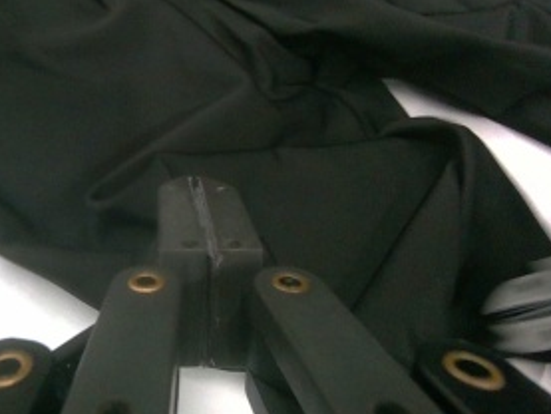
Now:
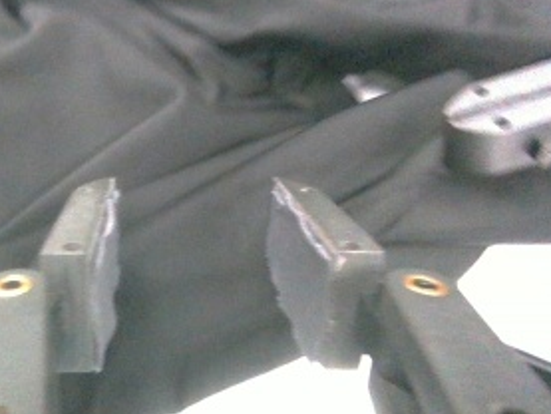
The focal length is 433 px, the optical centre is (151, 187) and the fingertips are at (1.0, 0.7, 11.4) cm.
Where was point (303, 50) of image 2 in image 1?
[350, 51]
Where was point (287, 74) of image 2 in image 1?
[332, 71]
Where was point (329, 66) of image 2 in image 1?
[366, 68]
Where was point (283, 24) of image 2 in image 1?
[341, 25]
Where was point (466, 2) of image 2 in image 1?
[507, 17]
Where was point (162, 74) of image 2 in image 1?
[224, 60]
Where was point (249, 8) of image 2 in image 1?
[312, 7]
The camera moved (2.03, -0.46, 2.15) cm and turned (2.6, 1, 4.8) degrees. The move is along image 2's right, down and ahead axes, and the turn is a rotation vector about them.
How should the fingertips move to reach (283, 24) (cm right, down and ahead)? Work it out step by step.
Same point in image 1: (341, 25)
Lens distortion: small
With the camera's turn undone = (341, 25) rotated by (-2.6, -1, -4.8) degrees = (316, 34)
Shift in x = 316 - 283 = 33 px
Pixels from centre = 316 - 151 = 165 px
Depth = (focal length × move right - pixels from centre × move ahead) / shift = (433 × 2.03 - 165 × 2.15) / 33 = (878.99 - 354.75) / 33 = 524.24 / 33 = 15.9 cm
Right of the camera = (x - centre x) × depth / focal length = (283 - 151) × 15.9 / 433 = 4.8 cm
Down from the camera = (y - centre y) × depth / focal length = (24 - 187) × 15.9 / 433 = -6.0 cm
Offset = (right, down, depth) - fingertips = (4.8, -6.0, 15.9) - (1.0, 0.7, 11.4) = (3.8, -6.7, 4.5) cm
Is that point where the fingertips would close? no
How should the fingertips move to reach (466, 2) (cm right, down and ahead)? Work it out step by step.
Same point in image 1: (507, 17)
Lens distortion: small, but the point shifts too little to triangulate reliably
Depth by eye ≈ 20.1 cm
Right of the camera ≈ 14.8 cm
Down from the camera ≈ -8.7 cm
Offset = (right, down, depth) - fingertips = (14.8, -8.7, 20.1) - (1.0, 0.7, 11.4) = (13.8, -9.4, 8.7) cm
Is that point where the fingertips would close? no
